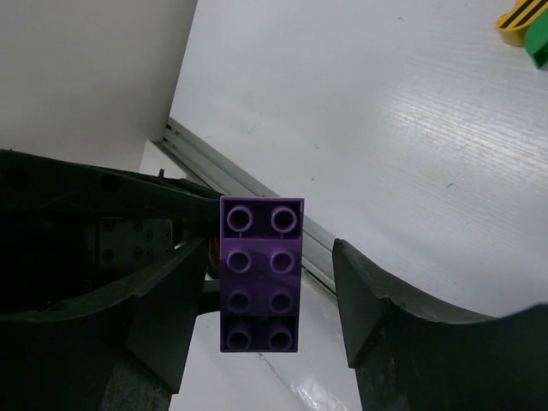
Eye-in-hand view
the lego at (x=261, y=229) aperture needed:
3.2 cm
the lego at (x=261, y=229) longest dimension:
6.2 cm
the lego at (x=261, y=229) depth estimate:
13.1 cm
